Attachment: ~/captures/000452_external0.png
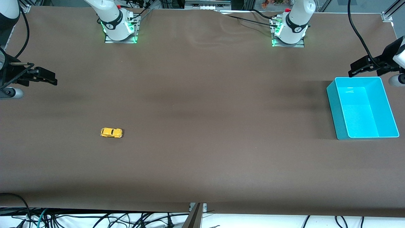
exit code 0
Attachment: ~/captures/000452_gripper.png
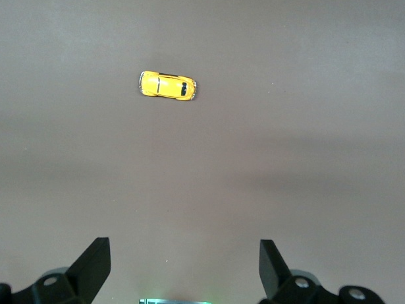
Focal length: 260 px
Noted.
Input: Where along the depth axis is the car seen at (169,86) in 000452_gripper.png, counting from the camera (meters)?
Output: The depth is 0.493 m.
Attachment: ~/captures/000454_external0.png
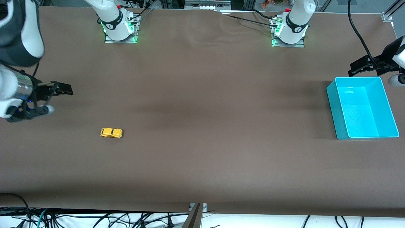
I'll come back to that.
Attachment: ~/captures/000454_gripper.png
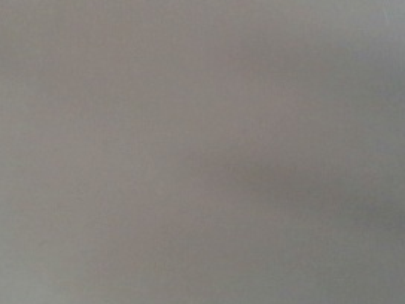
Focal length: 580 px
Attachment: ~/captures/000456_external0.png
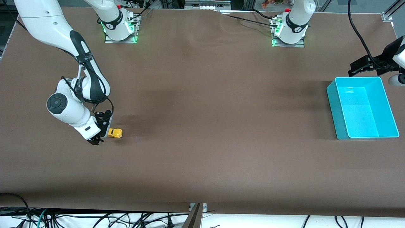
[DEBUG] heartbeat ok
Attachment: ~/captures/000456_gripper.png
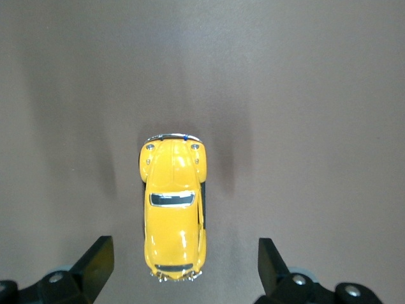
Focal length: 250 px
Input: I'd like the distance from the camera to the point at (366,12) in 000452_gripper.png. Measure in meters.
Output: The point at (366,12) in 000452_gripper.png sits about 0.481 m away.
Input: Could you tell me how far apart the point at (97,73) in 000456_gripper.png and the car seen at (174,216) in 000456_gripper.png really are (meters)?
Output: My estimate is 0.117 m.
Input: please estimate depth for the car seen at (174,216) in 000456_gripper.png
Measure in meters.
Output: 0.163 m or so.
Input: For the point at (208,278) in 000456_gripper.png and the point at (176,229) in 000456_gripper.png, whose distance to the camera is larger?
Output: The point at (208,278) in 000456_gripper.png is further away.
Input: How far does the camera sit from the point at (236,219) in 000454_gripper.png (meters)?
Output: Roughly 0.508 m from the viewpoint.
